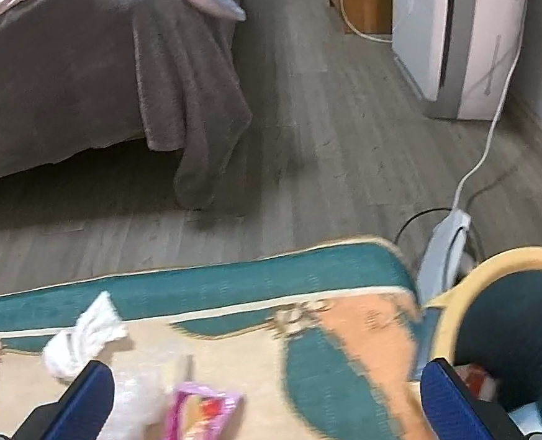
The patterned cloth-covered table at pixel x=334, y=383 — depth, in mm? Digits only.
268
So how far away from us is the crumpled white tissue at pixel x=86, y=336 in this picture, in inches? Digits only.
12.0
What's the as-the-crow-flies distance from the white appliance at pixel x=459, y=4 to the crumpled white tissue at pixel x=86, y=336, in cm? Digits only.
92.0
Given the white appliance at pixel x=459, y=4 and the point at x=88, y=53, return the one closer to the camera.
point at x=88, y=53
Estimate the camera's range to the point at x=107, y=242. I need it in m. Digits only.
0.730
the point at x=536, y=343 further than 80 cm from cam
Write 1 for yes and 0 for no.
0
